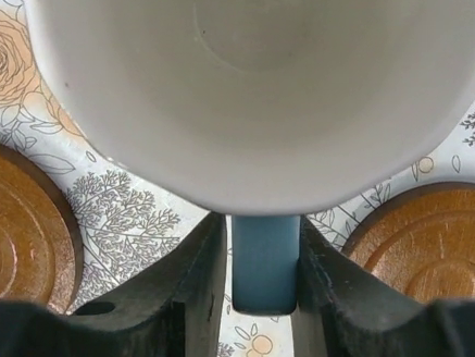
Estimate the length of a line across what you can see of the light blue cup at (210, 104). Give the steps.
True size ≈ 7.2 cm
Edge pixels: (62, 104), (470, 104)
Size in the image = 470 - 62 = 408 px
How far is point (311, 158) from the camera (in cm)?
8.8
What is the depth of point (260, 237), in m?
0.107
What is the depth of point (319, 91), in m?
0.091
